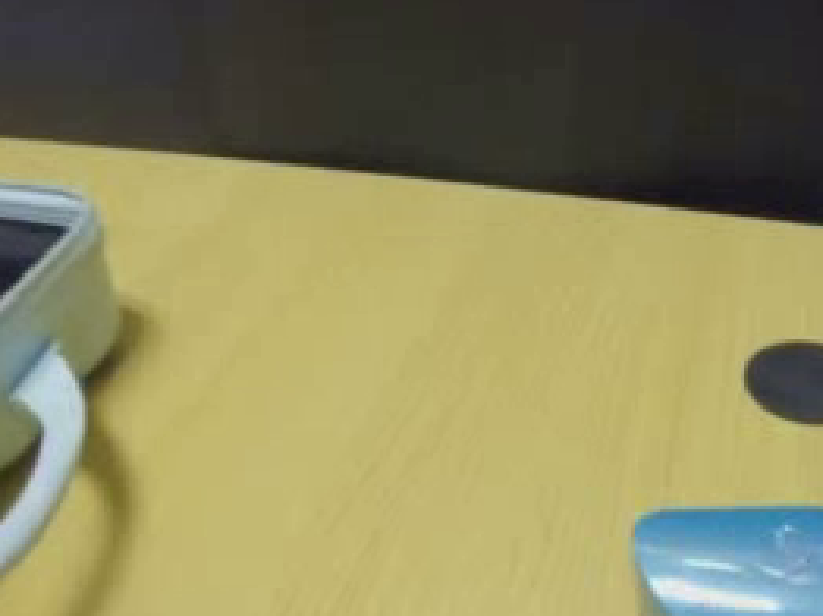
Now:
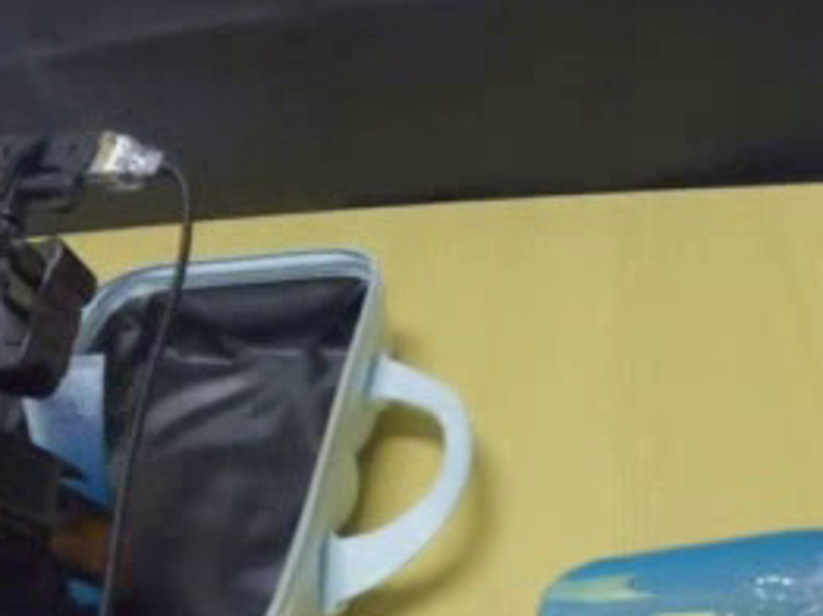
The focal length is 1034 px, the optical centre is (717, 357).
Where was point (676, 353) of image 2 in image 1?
[449, 410]
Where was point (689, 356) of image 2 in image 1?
[465, 418]
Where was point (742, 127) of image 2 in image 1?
[701, 120]
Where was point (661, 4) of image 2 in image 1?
out of view
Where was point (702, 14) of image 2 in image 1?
out of view
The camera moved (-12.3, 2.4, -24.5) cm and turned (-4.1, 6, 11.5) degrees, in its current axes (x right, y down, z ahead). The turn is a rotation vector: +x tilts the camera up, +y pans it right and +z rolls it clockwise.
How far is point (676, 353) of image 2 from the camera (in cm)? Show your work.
In image 1: (449, 410)
Lens distortion: too large to triangulate
Depth ≈ 64.8 cm
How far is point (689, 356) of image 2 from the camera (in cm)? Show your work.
In image 1: (465, 418)
Lens distortion: too large to triangulate
Depth ≈ 64.8 cm
